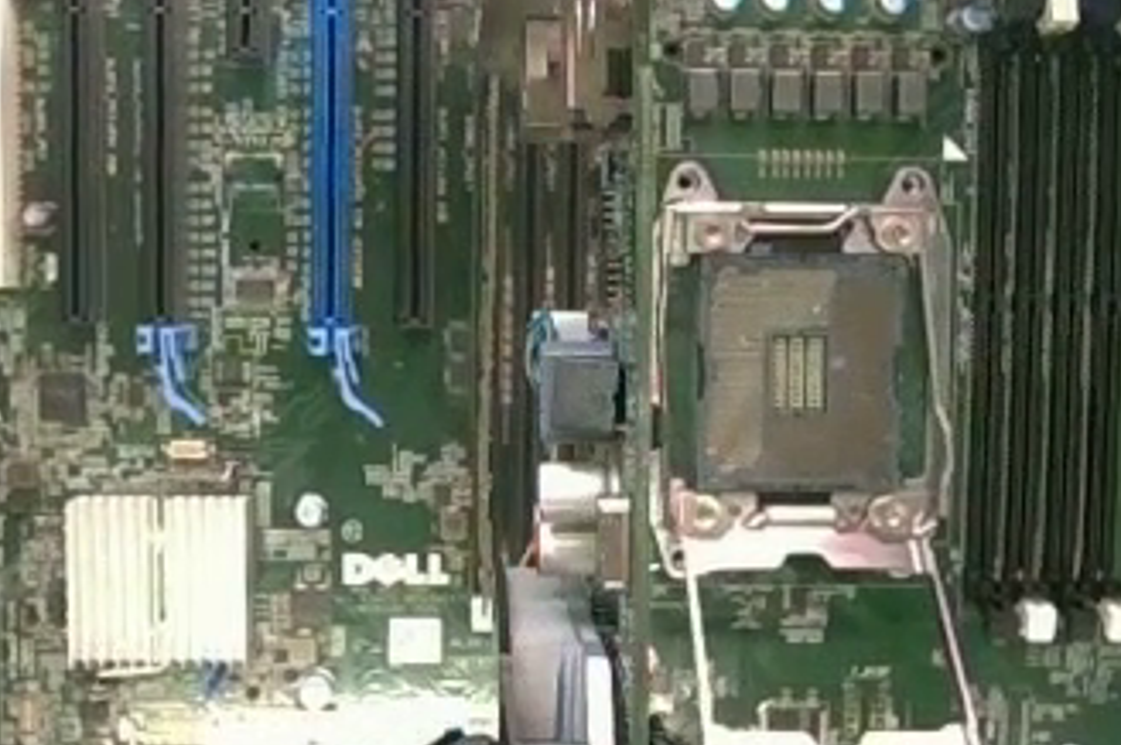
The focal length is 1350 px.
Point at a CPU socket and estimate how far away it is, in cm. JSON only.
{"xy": [808, 312], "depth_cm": 33.4}
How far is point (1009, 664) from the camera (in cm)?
34.2
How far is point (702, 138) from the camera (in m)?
0.332
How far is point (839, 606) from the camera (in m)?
0.340
